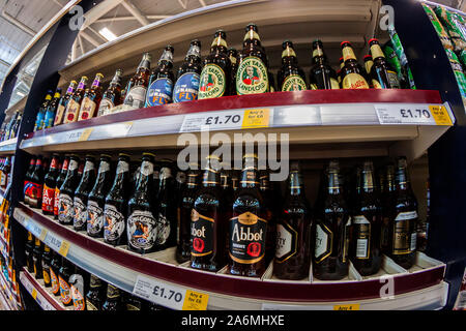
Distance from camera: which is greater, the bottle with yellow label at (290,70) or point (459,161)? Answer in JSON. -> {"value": "bottle with yellow label at (290,70)"}
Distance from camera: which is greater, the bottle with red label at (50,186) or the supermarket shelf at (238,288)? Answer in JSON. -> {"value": "bottle with red label"}
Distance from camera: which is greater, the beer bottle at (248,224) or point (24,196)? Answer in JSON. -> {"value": "point (24,196)"}
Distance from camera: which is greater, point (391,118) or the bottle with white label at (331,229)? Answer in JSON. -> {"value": "bottle with white label at (331,229)"}
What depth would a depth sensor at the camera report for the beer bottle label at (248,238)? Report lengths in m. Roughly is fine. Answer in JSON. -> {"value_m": 0.50}
